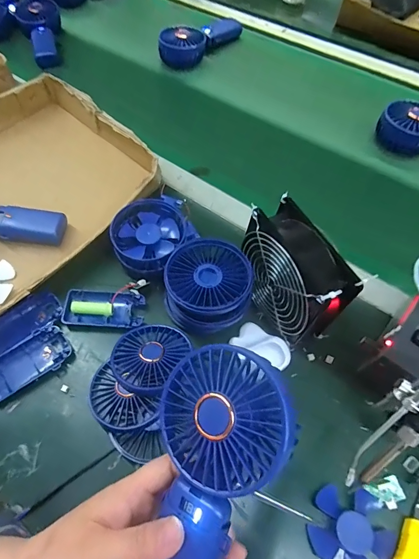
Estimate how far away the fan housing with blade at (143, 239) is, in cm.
45.5
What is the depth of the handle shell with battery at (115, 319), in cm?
43.0
